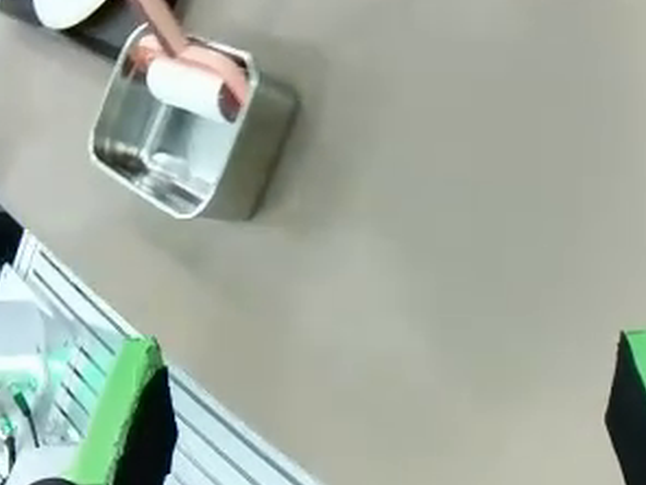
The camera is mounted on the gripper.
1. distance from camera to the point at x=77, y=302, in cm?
approximately 100.4 cm
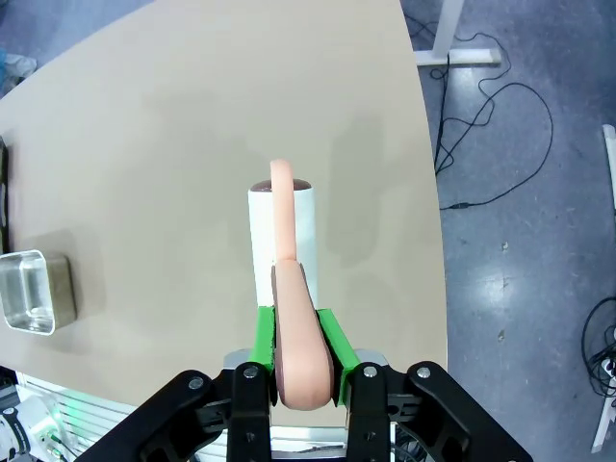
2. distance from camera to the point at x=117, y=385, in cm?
approximately 43.9 cm
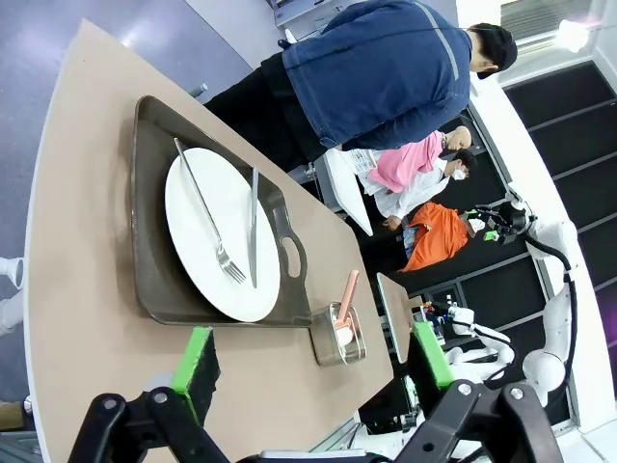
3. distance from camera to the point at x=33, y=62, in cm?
approximately 99.8 cm
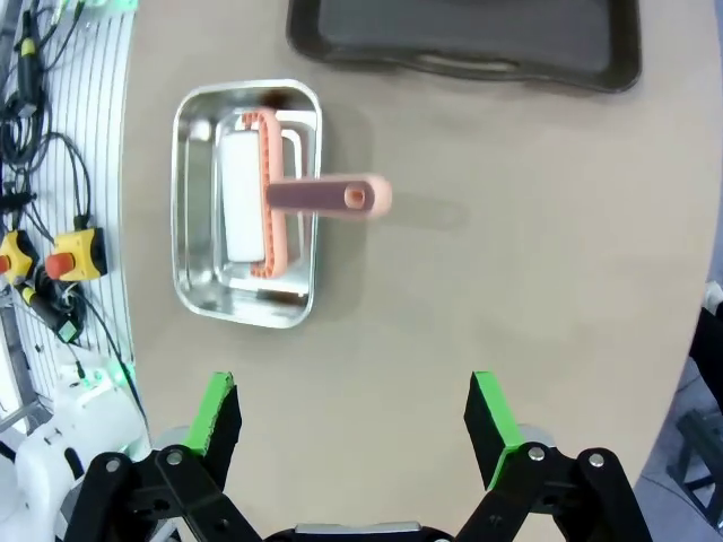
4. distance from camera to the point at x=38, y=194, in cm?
approximately 58.8 cm
